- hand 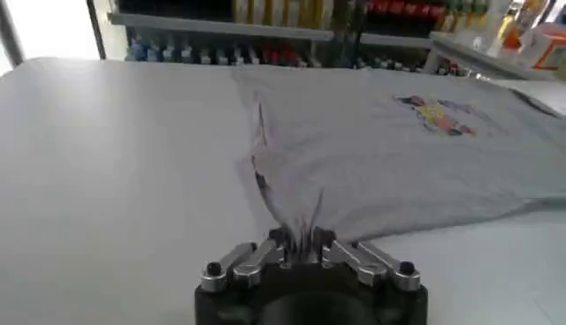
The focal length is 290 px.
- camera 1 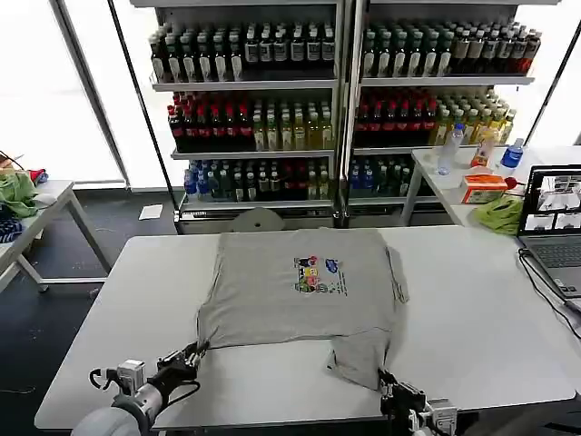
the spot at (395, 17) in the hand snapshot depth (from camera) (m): 1.325
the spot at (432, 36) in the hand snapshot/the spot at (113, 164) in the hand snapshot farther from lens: spot at (432, 36) in the hand snapshot
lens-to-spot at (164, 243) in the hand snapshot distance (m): 0.202
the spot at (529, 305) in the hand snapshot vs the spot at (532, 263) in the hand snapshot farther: spot at (532, 263) in the hand snapshot
